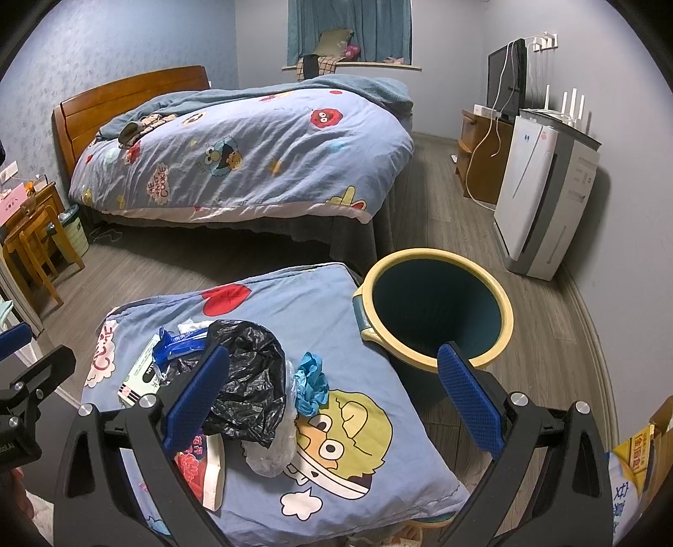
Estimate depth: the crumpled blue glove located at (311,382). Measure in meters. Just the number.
0.294

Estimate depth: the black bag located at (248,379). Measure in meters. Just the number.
0.247

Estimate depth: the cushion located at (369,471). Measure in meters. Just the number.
0.226

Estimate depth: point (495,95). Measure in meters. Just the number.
1.138

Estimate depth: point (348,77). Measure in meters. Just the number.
0.652

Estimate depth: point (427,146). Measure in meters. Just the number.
2.251

